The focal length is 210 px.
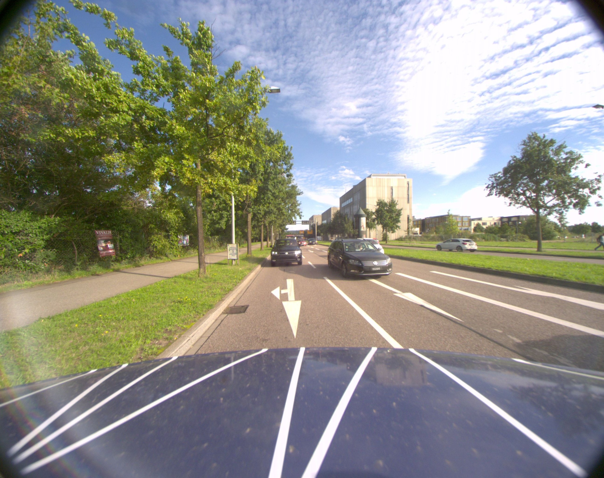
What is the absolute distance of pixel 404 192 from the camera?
7943 centimetres

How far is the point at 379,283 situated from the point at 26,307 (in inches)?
379

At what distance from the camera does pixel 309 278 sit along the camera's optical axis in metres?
8.98

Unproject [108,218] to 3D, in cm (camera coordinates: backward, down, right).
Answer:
(-995, -109, -915)

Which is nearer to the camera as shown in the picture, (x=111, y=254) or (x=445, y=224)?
(x=111, y=254)

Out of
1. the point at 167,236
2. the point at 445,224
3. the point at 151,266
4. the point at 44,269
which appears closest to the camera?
the point at 44,269

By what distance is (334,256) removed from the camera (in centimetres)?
995

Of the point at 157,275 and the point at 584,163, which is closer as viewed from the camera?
the point at 157,275

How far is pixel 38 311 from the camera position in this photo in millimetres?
4745

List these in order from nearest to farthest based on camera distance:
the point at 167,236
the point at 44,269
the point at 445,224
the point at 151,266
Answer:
the point at 44,269 → the point at 151,266 → the point at 167,236 → the point at 445,224

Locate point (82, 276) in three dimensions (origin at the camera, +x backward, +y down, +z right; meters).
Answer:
(-8.02, 1.33, -8.35)

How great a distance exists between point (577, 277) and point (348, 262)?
22.9 feet

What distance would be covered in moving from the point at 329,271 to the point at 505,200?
2289 cm

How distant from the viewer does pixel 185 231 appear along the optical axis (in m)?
17.8

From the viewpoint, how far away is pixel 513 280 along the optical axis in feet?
23.2

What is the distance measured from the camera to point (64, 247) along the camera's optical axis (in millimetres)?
7986

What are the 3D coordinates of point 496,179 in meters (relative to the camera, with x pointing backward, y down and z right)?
(-19.99, -5.85, 18.22)

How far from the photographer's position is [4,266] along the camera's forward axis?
5.99m

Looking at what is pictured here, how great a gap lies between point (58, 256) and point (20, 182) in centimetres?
260

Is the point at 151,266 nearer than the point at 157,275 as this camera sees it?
No

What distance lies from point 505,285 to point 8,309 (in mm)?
13403

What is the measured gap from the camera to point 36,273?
6759 millimetres

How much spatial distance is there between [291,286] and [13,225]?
8754 mm
